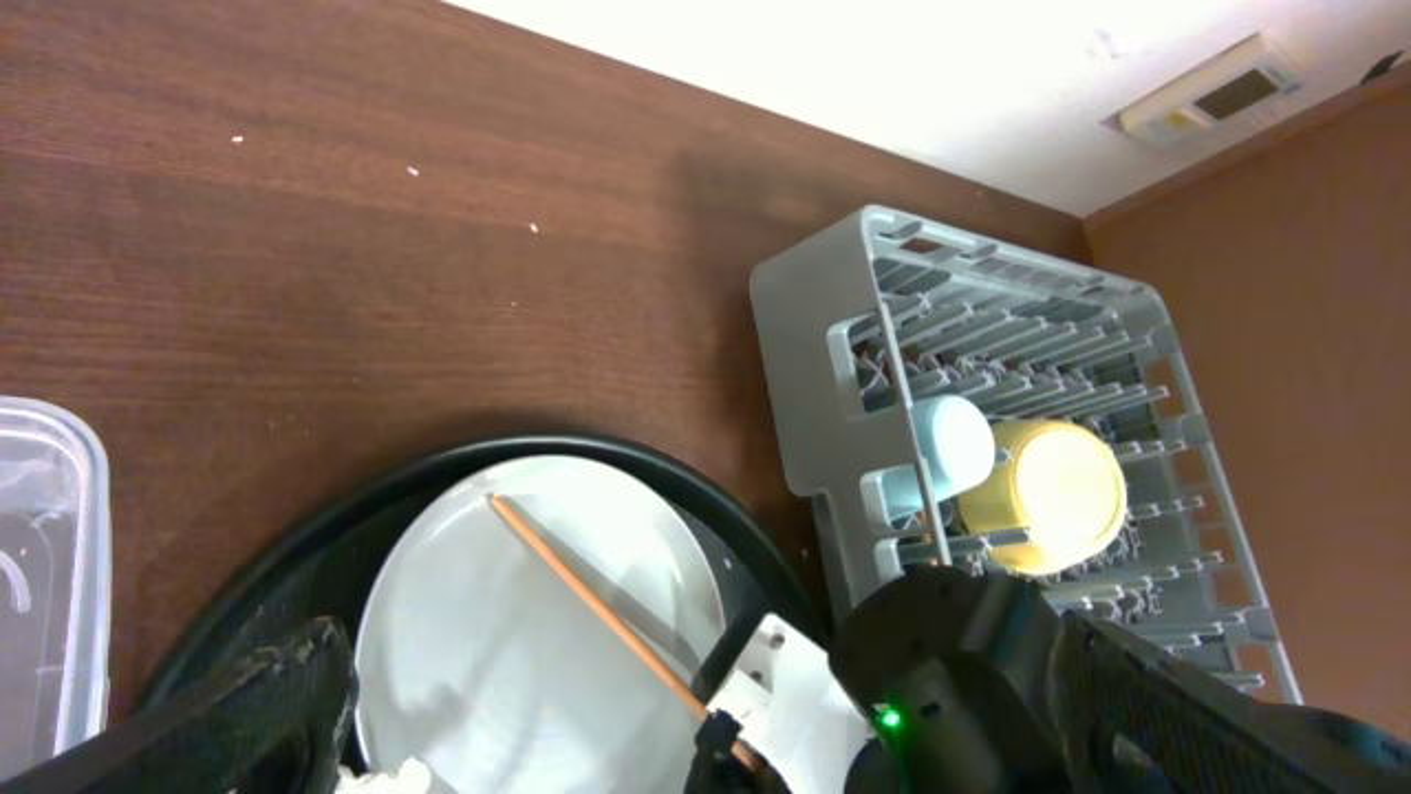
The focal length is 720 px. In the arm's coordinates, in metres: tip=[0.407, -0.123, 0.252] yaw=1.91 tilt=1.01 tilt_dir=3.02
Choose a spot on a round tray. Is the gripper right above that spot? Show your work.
Round tray: at (305, 581)
Going straight down, the gripper lands at: (332, 680)
Offset right in the image ≈ -0.019 m
Offset up in the image ≈ 0.037 m
Image right, in the arm's axes = (cos(yaw), sin(yaw)) = (cos(1.91), sin(1.91)) = (-0.333, 0.943)
Image up, in the arm's axes = (-sin(yaw), cos(yaw)) = (-0.943, -0.333)
Move = offset right × image right + offset up × image up = -0.019 × (-0.333, 0.943) + 0.037 × (-0.943, -0.333) = (-0.029, -0.030) m
Goal = tip + move = (0.407, -0.123) + (-0.029, -0.030) = (0.378, -0.153) m
Distance to move = √((-0.029)² + (-0.030)²) = 0.042 m
Lined up (within 0.02 m)? 0.042 ≥ 0.02, so no
